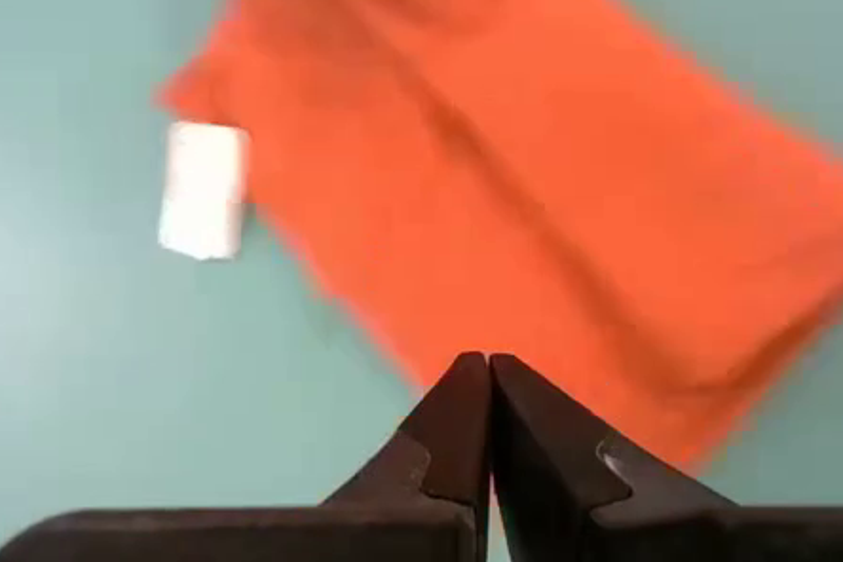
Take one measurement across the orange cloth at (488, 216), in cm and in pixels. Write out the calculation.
Physical size ≈ 14.3 cm
Edges: (392, 352), (631, 14)
Apparent size = √((631 - 392)² + (352 - 14)²) = 414 px
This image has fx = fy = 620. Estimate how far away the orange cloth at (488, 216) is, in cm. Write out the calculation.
Depth = focal length · physical size / apparent size = 620 · 14.3 / 414 = 21.4 cm
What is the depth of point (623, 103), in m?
0.204
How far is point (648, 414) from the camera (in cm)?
18.2
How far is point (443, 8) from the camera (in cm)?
22.9
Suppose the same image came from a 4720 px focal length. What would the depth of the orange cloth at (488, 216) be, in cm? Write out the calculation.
Depth = focal length · physical size / apparent size = 4720 · 14.3 / 414 = 163.0 cm
